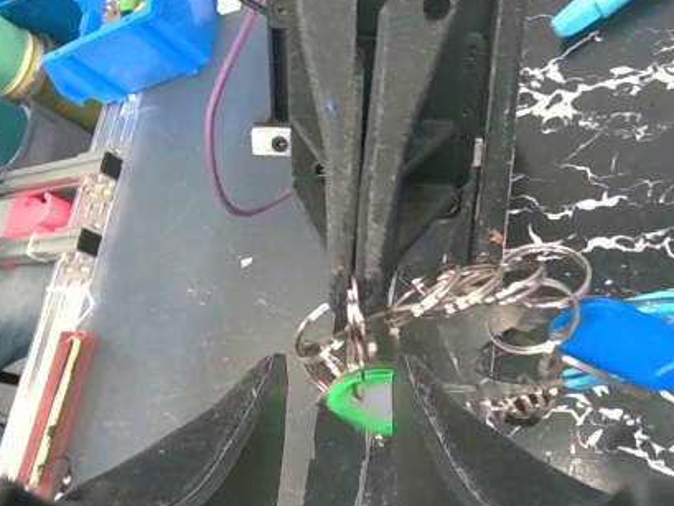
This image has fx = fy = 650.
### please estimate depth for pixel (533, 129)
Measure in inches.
21.3

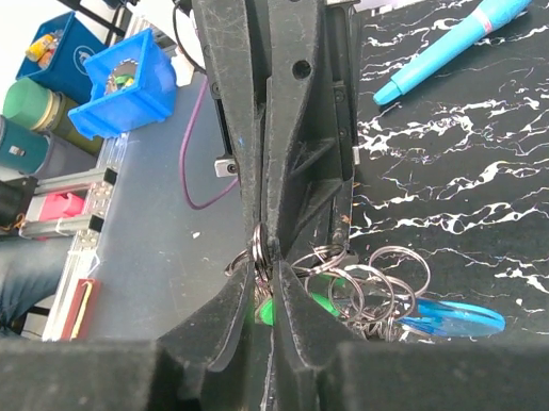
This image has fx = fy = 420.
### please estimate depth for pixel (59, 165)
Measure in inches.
85.4

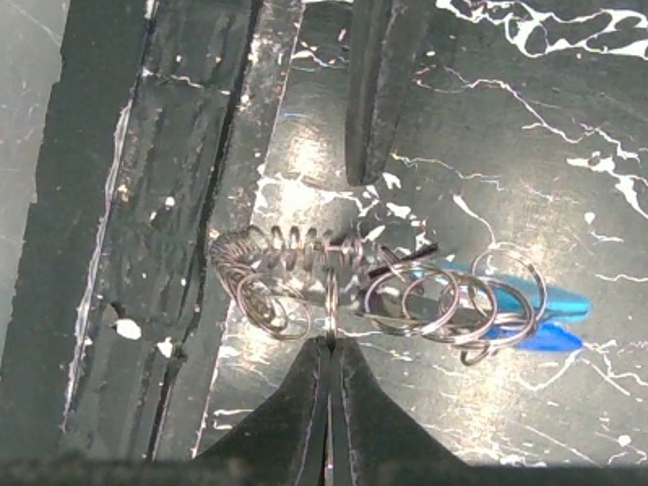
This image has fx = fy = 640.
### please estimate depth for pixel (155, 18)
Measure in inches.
16.1

